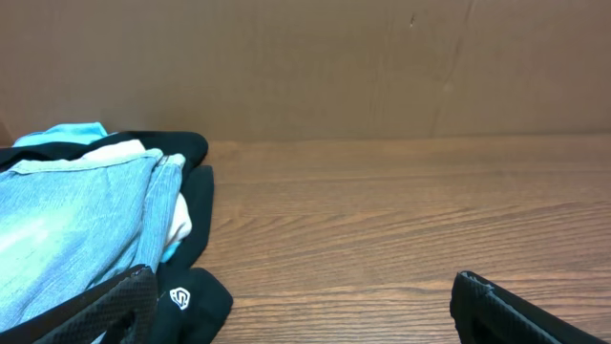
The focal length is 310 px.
Tell me whether the point at 167,88 is closer to the camera than the point at 432,282. Yes or no?
=> no
distance from camera to the brown cardboard wall at 382,67? Give it in meters. Tell me briefly.
=> About 0.565 meters.
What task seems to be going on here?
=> Probably handling or sorting clothes
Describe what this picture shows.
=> A pile of light blue, black and white fabric lies on the left of a wood-grain surface, with a plain brown panel behind it.
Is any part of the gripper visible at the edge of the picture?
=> Yes, its dark tips show at the bottom left and bottom right.
